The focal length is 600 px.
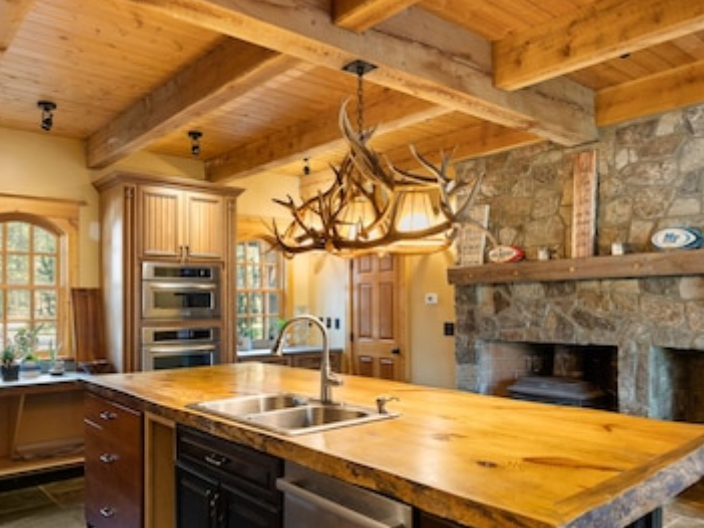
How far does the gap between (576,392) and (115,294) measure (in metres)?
3.65

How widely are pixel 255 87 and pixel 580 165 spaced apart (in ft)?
7.73

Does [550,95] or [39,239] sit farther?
[39,239]

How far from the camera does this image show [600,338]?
4.04 meters

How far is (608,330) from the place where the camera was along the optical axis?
401 cm

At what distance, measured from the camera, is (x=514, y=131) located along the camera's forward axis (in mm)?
4486

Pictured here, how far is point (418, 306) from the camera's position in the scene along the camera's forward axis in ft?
19.2

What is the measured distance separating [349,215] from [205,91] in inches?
41.9

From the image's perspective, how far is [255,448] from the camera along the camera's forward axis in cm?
209

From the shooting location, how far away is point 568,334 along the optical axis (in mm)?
4220

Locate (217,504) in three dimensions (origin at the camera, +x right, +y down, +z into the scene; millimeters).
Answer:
(-522, 939, 2316)

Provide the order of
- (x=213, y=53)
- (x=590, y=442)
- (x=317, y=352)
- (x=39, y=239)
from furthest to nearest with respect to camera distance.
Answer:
(x=317, y=352) > (x=39, y=239) > (x=213, y=53) > (x=590, y=442)

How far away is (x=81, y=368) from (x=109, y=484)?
2036mm

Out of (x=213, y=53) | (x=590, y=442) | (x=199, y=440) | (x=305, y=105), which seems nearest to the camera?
(x=590, y=442)

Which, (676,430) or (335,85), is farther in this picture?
(335,85)

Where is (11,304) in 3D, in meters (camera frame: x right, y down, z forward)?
(-2.74, 0.33, 4.88)

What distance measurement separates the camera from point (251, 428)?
2.12 meters

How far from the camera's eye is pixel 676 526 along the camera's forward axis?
3.58 meters

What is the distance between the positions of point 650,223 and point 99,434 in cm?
359

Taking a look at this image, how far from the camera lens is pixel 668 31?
2.64 meters

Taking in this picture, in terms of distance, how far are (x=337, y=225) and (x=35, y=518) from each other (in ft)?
8.88

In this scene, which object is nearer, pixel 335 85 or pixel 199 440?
pixel 199 440

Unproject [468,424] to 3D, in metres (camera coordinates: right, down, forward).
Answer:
(0.42, 0.58, 2.15)
